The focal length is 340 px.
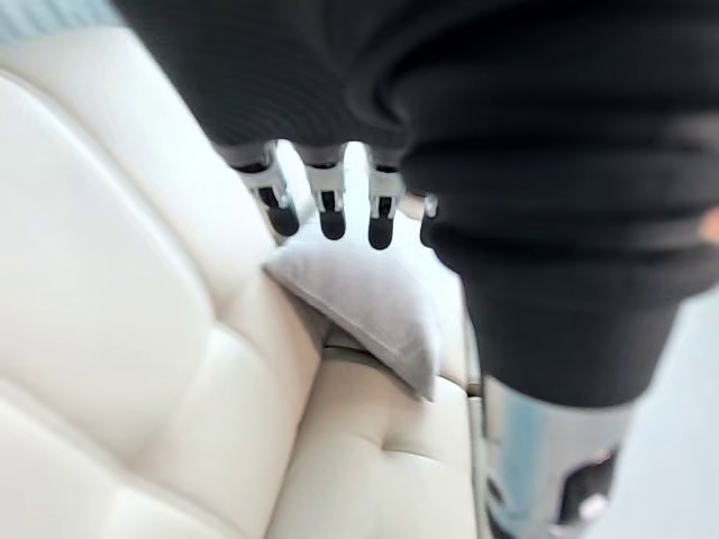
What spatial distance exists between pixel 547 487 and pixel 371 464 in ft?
1.754

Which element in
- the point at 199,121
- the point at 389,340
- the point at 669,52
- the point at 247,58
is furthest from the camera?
the point at 389,340

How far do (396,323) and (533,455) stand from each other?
20.14 inches

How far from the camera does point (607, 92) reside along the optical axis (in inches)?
1.46

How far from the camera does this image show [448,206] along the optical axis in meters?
0.054

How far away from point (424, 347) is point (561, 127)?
580 mm

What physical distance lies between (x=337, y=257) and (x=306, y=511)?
369 millimetres

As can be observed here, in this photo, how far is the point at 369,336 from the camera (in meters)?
0.580

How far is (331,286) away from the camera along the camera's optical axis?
1.757 feet

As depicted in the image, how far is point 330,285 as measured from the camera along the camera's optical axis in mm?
535

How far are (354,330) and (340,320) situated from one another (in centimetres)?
3.2

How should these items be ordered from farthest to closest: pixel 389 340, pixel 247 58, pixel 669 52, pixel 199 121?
pixel 389 340
pixel 199 121
pixel 247 58
pixel 669 52

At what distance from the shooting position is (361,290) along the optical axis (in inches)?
21.73

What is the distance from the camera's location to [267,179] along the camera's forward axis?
143 millimetres

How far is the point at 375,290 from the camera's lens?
1.836 feet

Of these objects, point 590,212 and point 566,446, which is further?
point 566,446

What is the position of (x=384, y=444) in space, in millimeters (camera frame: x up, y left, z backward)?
(-276, -28, -571)

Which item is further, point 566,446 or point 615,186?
point 566,446

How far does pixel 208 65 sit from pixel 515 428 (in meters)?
0.091

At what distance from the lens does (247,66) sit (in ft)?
0.206

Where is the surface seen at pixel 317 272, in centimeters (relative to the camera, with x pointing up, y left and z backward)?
(1.3, 7.9, -52.5)

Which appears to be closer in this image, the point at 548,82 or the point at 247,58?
the point at 548,82

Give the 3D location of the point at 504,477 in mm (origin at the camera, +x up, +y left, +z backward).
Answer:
(-43, -30, -74)
